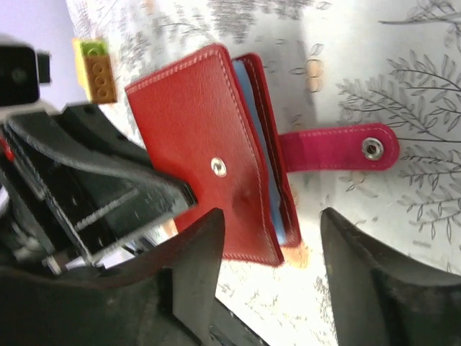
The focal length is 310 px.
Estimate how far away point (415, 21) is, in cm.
11.6
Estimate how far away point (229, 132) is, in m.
0.14
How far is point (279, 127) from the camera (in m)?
0.19
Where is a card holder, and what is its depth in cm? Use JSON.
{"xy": [199, 102], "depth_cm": 14.1}
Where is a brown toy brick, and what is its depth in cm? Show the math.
Location: (98, 65)
Edge pixels: (96, 55), (103, 103)
Apparent span = √((103 - 96)² + (103 - 55)²) = 49 px
Physical span ≈ 6.2 cm
Distance from the camera = focal length × physical span / apparent span = 310 × 6.2 / 49 = 39.2 cm
